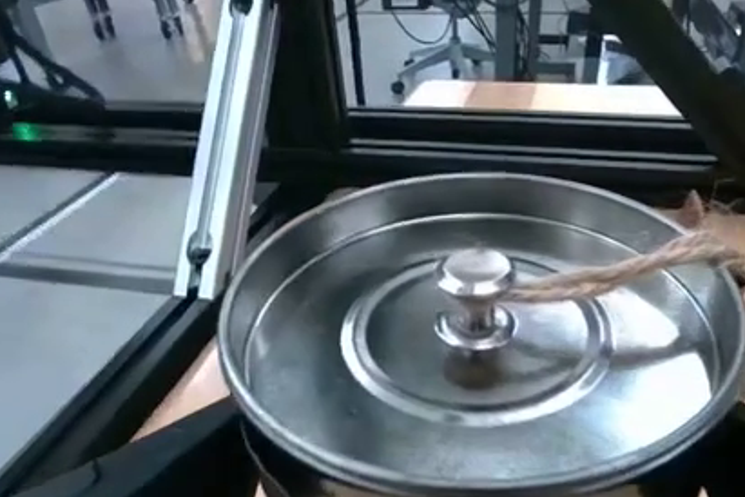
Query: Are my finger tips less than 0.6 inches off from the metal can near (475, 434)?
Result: no
